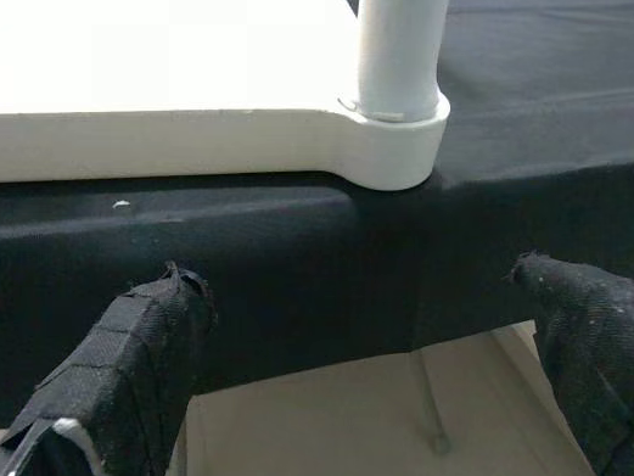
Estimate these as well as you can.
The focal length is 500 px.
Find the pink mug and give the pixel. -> Pink mug not visible.
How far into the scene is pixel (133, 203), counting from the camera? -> 21.1 centimetres.
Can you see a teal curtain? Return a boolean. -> False
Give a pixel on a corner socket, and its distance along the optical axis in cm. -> (398, 147), 19.8 centimetres
